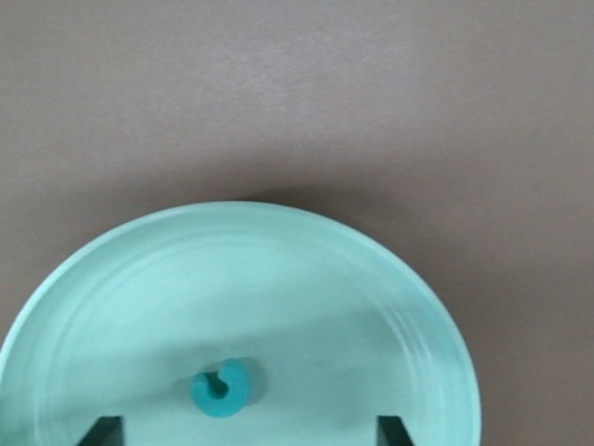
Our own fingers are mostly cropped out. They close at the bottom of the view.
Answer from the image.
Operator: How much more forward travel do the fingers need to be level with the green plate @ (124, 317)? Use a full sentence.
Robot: Projected onto the approach axis, the distance from the fingertips to the green plate @ (124, 317) comes to 0.047 m.
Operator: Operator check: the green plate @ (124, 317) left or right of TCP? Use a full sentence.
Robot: For alignment with the green plate @ (124, 317), the direction of travel is left.
